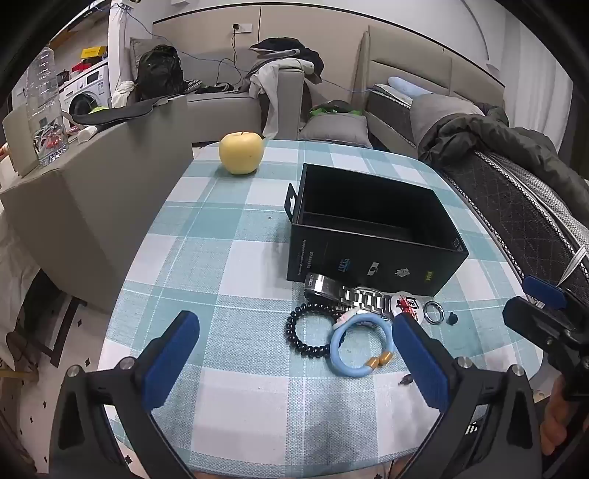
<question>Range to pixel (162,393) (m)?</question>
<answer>0.063 metres.</answer>
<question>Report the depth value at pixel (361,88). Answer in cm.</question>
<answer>142.3 centimetres.</answer>
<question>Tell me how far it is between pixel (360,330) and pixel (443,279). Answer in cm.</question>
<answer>10.6 centimetres.</answer>
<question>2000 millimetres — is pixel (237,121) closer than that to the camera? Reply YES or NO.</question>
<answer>YES.</answer>
